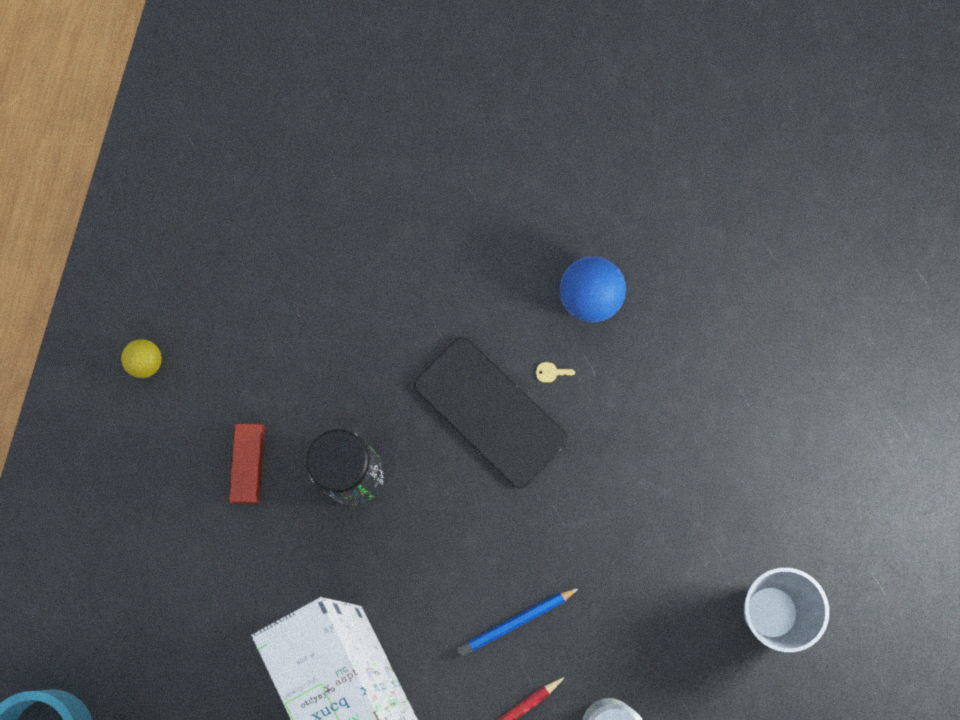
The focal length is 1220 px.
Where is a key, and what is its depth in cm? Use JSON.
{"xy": [550, 372], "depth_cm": 125.4}
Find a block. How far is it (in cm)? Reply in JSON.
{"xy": [247, 463], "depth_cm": 123.9}
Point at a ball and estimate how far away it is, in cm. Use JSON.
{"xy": [141, 358], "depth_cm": 124.7}
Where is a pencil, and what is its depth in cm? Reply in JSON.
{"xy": [514, 622], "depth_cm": 119.2}
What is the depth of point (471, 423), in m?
1.242
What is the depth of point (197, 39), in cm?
136.9
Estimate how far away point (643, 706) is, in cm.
117.6
